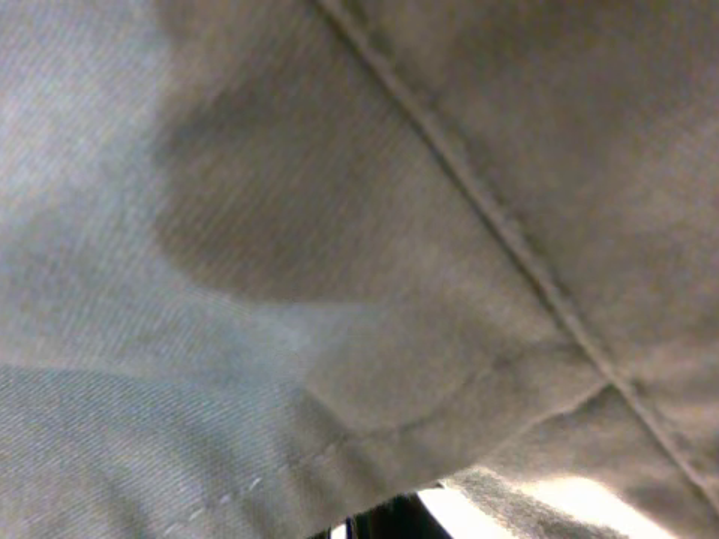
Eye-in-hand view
the spot at (352,467) depth	2.9 inches
the spot at (400,455) camera distance	3.0 inches
distance from camera to the spot at (402,466)	3.0 inches
the spot at (304,446) depth (from camera)	2.9 inches
the spot at (402,466) → the spot at (352,467) length	0.3 inches
